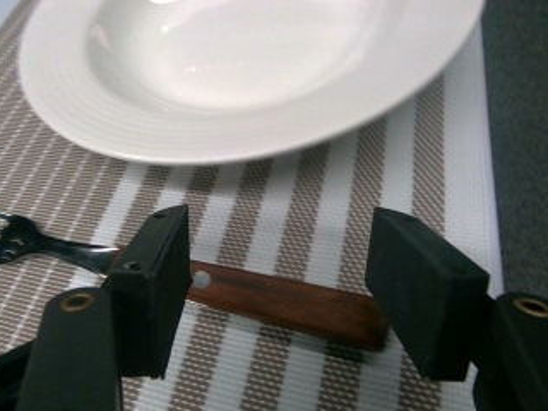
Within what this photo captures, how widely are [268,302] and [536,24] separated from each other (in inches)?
61.58

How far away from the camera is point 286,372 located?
0.12 meters

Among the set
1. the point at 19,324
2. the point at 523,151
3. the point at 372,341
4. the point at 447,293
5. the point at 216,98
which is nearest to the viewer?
the point at 447,293

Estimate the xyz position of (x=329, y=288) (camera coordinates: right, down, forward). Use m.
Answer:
(0.018, 0.028, 0.126)

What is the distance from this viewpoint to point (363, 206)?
5.90 inches

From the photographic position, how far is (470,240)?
0.14 meters

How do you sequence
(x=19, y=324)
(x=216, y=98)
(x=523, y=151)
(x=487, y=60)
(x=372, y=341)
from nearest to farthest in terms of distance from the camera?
(x=372, y=341) → (x=19, y=324) → (x=216, y=98) → (x=523, y=151) → (x=487, y=60)

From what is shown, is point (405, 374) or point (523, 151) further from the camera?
point (523, 151)

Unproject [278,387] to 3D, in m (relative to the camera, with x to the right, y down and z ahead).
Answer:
(0.001, 0.058, 0.118)

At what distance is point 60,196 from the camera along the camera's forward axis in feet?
0.55

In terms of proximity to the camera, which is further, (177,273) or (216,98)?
(216,98)

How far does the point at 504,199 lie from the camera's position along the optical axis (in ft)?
3.24

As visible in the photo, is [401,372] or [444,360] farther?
[401,372]

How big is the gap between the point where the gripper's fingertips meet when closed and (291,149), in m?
0.03

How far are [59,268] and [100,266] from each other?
2.4 cm

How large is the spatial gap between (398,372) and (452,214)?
0.203 feet

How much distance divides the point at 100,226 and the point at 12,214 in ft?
0.15

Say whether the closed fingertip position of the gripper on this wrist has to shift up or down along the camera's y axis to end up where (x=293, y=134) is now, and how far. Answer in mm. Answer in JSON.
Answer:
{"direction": "up", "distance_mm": 30}

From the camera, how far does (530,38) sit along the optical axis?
125.5 cm

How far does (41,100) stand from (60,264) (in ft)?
0.23

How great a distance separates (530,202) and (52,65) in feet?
3.59

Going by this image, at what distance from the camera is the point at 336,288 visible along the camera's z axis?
0.13 meters

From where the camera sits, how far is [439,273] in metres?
0.07

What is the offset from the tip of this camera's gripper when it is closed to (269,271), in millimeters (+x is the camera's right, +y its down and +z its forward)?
(-1, 18, 27)

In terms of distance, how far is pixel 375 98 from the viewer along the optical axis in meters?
0.13

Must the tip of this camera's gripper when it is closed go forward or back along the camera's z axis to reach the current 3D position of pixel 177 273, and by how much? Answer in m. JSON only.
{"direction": "back", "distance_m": 0.028}

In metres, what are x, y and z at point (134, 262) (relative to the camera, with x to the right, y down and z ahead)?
(-0.027, 0.011, 0.070)
